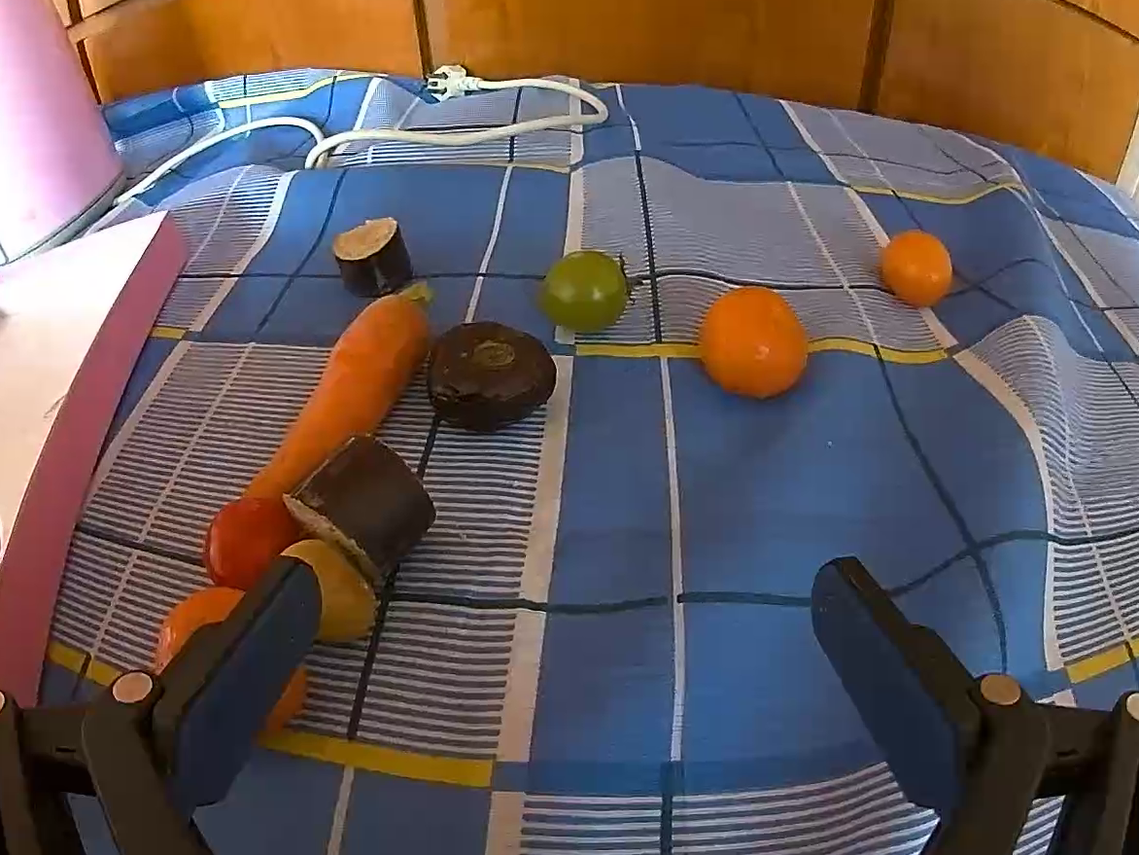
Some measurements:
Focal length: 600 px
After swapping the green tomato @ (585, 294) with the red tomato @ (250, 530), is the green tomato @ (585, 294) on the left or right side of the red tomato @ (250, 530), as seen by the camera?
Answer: left
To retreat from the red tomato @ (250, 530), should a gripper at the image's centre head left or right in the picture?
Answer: right
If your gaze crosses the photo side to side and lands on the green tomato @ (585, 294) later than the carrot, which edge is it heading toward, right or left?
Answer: right
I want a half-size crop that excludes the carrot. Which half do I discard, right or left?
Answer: left
